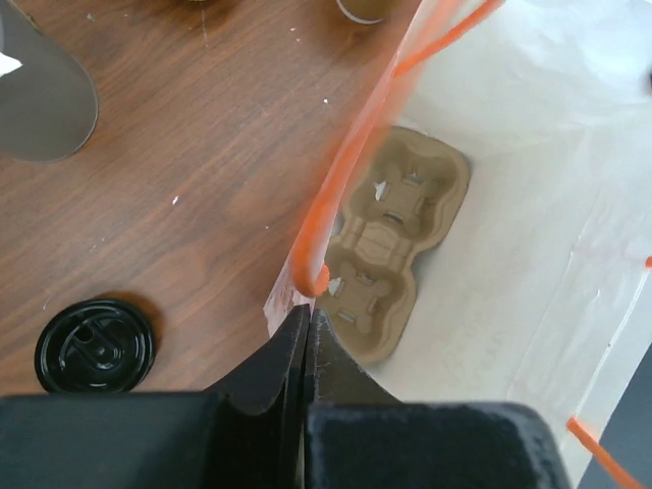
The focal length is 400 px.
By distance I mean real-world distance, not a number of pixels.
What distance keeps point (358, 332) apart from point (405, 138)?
185 mm

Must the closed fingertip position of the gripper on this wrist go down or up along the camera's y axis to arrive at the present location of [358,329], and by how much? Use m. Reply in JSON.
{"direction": "down", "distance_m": 0.054}

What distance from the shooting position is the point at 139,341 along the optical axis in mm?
349

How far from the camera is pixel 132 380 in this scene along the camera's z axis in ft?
1.124

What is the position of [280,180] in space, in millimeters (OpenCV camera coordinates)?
(-51, -65, 388)

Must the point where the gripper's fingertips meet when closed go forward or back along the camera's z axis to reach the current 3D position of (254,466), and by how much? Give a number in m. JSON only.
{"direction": "back", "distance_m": 0.094}

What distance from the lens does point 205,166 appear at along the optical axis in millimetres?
373

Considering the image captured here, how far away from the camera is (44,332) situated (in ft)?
1.070

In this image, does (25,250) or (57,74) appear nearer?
(57,74)

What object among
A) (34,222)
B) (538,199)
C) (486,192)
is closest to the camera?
(538,199)

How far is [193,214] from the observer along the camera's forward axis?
375mm

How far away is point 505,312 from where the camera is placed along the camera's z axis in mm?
256

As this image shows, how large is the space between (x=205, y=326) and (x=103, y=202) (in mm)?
148

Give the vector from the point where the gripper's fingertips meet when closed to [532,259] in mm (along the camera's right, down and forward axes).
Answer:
(136, -17, 105)

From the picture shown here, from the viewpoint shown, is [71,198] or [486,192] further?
[71,198]

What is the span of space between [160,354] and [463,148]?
339 mm

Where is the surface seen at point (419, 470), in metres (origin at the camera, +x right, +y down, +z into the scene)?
(0.007, 0.017, 0.030)

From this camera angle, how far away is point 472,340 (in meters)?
0.272

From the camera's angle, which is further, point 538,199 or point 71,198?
point 71,198

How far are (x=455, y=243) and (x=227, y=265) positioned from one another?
212mm

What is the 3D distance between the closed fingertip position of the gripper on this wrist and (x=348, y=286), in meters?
0.237

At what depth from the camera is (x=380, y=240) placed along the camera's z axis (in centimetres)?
36.1

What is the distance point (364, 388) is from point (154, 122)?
0.360 m

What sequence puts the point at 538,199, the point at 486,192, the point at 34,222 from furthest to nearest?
the point at 34,222, the point at 486,192, the point at 538,199

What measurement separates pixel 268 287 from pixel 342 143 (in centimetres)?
16.2

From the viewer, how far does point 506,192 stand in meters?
0.299

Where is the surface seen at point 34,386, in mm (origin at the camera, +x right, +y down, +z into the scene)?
(-273, 127, 358)
